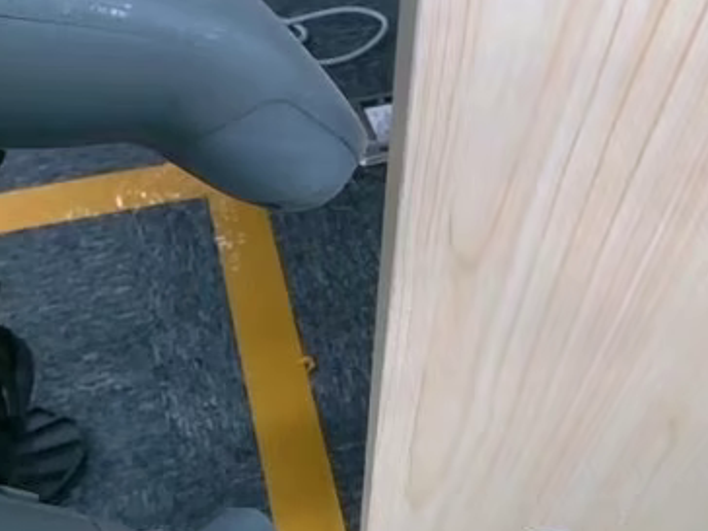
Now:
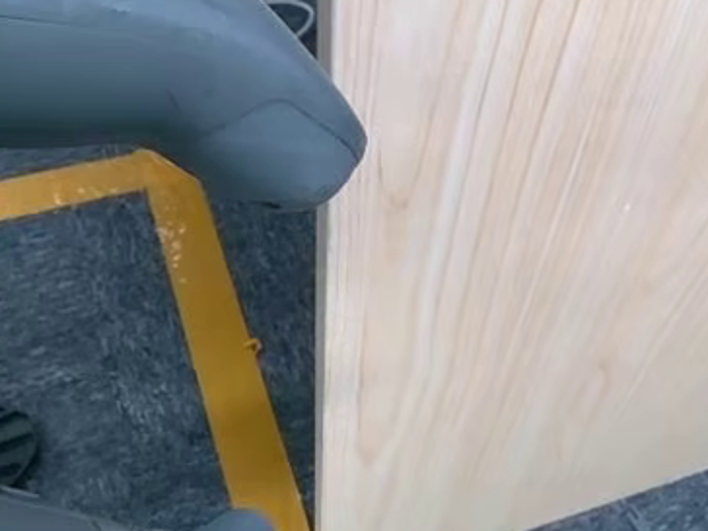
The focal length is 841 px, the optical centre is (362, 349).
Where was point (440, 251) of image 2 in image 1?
[508, 311]
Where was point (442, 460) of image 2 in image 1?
[493, 508]
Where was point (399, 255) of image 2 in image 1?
[465, 314]
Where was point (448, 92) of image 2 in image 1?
[530, 156]
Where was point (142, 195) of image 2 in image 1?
[203, 203]
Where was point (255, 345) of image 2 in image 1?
[308, 363]
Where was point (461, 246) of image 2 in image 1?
[531, 306]
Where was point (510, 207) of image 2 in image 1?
[587, 269]
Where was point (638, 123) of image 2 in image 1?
out of view
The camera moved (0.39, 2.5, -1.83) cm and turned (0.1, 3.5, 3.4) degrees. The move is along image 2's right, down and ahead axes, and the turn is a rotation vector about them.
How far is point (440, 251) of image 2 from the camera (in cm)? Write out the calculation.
Same point in image 1: (508, 311)
Lens distortion: small
Corrected for the turn = (508, 311) rotated by (-0.1, -3.5, -3.4) degrees = (453, 306)
Disparity in y = 306 - 251 = 55 px
Pixels from centre = 306 - 349 = -43 px
Depth = (focal length · move down - pixels from centre · move ahead) / disparity = (841 · 2.5 - (-43) · (-1.83)) / 55 = (2102.5 - 78.69) / 55 = 2023.81 / 55 = 36.8 cm
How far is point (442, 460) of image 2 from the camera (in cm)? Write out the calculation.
Same point in image 1: (493, 508)
Lens distortion: small
Corrected for the turn = (493, 508) rotated by (-0.1, -3.5, -3.4) degrees = (450, 502)
Disparity in y = 502 - 460 = 42 px
Pixels from centre = 502 - 349 = 153 px
Depth = (focal length · move down - pixels from centre · move ahead) / disparity = (841 · 2.5 - 153 · (-1.83)) / 42 = (2102.5 - (-279.99)) / 42 = 2382.49 / 42 = 56.7 cm
